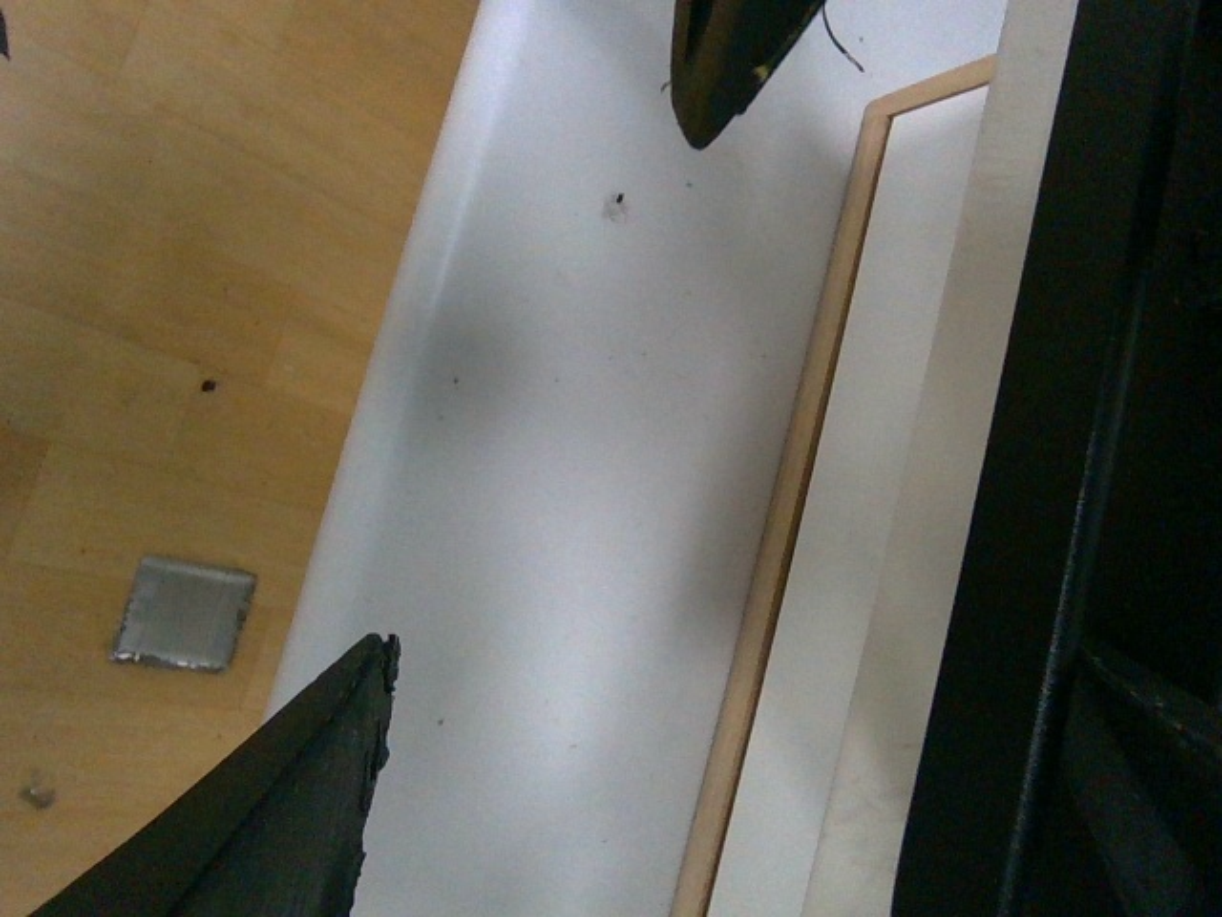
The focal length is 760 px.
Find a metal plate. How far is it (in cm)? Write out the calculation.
Pixel: (182, 612)
Endpoints: (174, 668), (192, 564)
Size in pixels = sqrt((192 - 174)**2 + (668 - 564)**2) = 106 px
Real size ~ 11.1 cm
Depth = focal length * real size / size in pixels = 760 * 11.1 / 106 = 79.6 cm
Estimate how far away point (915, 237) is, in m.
0.277
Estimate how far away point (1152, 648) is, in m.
0.090
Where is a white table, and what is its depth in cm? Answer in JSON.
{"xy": [575, 383], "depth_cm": 25.9}
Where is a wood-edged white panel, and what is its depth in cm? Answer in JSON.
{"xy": [860, 480], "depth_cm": 26.6}
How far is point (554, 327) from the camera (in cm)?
25.4
